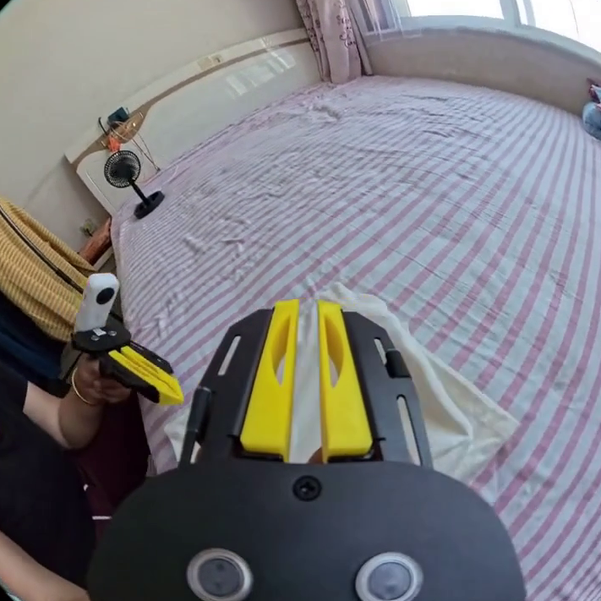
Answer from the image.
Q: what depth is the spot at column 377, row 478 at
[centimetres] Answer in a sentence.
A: Along the camera's viewing axis, the spot at column 377, row 478 is 4.5cm out.
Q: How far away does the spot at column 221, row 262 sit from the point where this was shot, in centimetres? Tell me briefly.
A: The spot at column 221, row 262 sits 56.2cm from the camera.
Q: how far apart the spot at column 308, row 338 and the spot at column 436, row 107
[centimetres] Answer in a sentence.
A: distance from the spot at column 308, row 338 to the spot at column 436, row 107 is roughly 114.1cm
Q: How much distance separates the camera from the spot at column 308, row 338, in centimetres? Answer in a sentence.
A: The distance from the camera to the spot at column 308, row 338 is 33.4cm.
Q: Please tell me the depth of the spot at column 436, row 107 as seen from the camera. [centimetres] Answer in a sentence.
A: The camera is separated from the spot at column 436, row 107 by 73.0cm.
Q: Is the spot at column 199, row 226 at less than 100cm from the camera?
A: yes
